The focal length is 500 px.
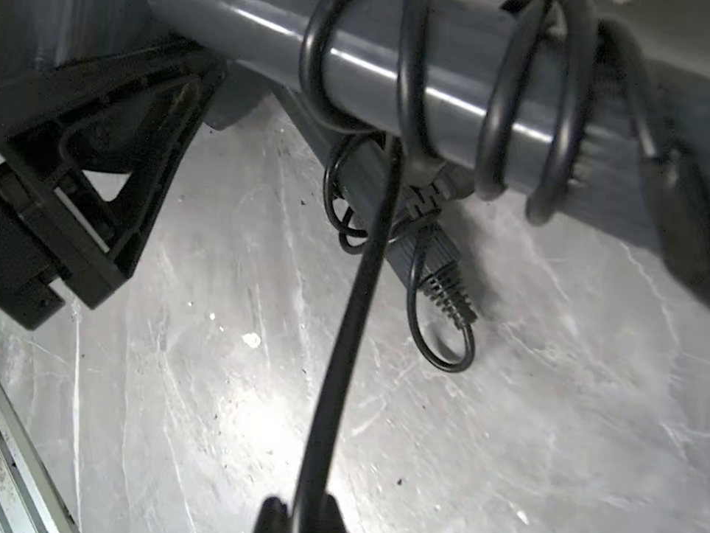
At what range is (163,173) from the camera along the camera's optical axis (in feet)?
0.54

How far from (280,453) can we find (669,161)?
0.27 metres

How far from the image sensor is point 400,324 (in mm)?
298

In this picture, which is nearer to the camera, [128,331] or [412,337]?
[412,337]

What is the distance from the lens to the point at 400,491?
28.3 cm

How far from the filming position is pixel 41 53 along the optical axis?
0.14 m

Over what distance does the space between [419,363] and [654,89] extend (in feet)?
0.68

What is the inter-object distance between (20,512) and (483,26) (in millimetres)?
454

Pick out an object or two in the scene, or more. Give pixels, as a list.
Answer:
- black rubbery cord [361,307]

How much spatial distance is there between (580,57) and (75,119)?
131 mm

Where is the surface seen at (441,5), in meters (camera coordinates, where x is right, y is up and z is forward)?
(0.019, 0.056, 0.116)

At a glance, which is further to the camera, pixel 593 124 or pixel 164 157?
pixel 164 157

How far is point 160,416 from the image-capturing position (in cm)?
34.2

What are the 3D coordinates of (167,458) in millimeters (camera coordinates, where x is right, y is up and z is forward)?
(-131, -124, 335)

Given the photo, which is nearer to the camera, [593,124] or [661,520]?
[593,124]

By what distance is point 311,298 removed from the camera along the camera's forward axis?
31.8cm

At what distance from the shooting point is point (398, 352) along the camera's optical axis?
0.29m

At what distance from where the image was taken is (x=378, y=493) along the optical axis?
286mm
